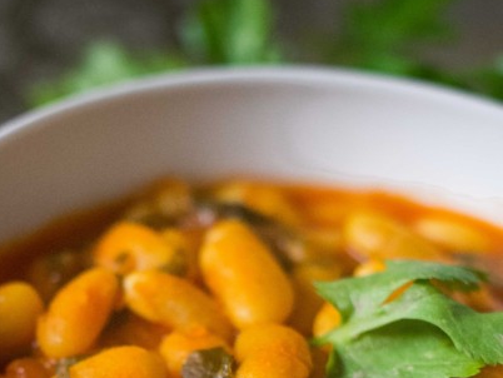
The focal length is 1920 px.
range to the cilantro leaf at <105, 70>	44.2 cm.
